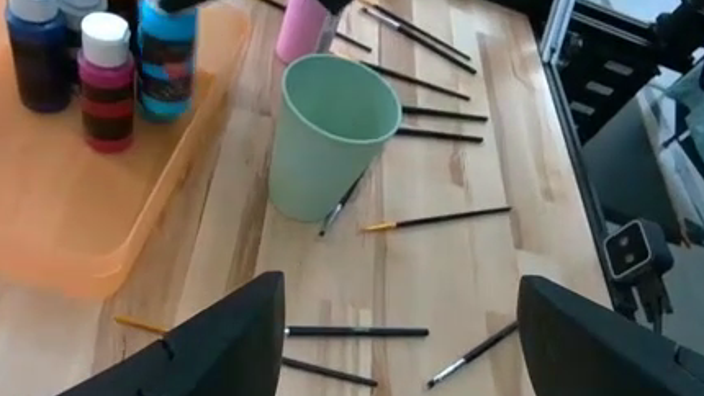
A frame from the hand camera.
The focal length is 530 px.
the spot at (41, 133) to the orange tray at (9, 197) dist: 59 mm.
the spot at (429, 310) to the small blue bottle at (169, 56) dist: 261 mm.
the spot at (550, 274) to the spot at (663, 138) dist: 2534 mm.
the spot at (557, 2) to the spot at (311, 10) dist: 399 mm.
